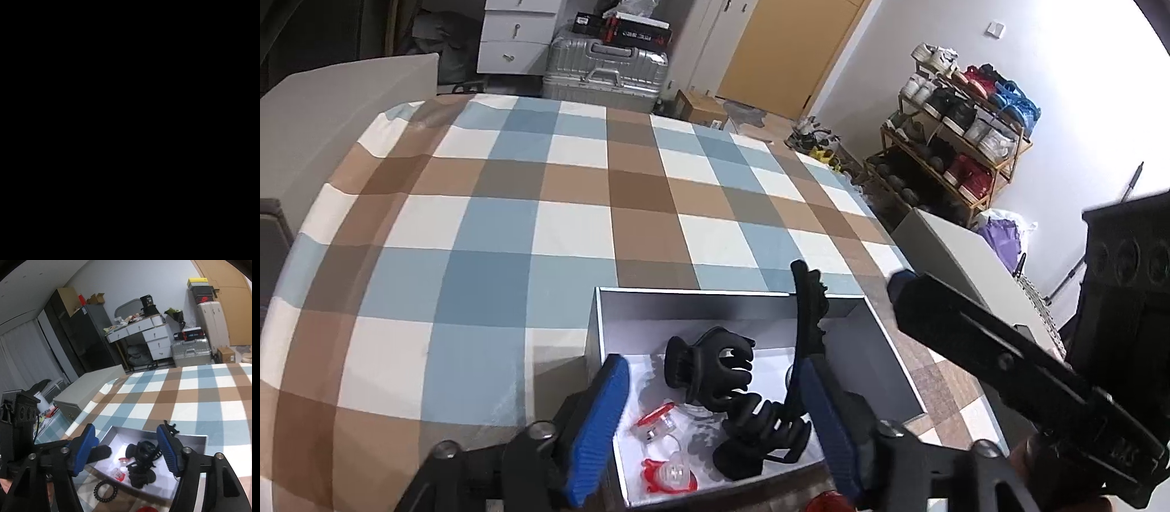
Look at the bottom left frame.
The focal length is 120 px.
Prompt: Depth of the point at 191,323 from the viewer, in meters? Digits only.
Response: 1.270

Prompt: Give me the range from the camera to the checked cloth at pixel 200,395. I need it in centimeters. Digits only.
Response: 28.2

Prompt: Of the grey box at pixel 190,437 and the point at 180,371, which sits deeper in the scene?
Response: point at 180,371

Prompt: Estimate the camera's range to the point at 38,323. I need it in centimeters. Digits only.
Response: 231.4

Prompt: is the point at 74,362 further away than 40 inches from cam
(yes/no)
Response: Yes.

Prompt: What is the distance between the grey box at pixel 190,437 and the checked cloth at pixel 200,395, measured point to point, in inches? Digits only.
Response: 7.3

